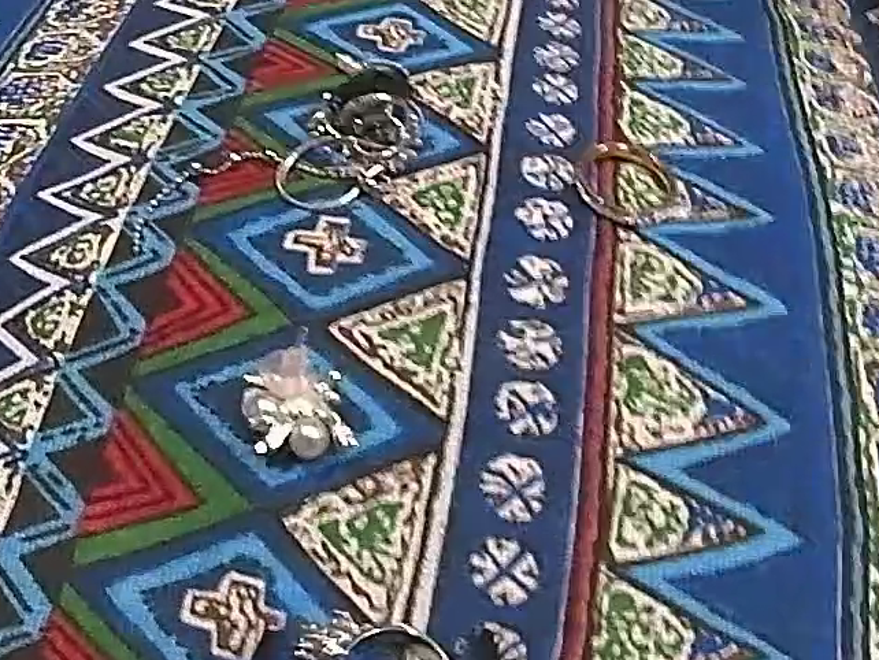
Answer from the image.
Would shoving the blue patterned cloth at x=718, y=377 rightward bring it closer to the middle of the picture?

no

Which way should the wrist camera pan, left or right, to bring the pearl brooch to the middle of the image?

left

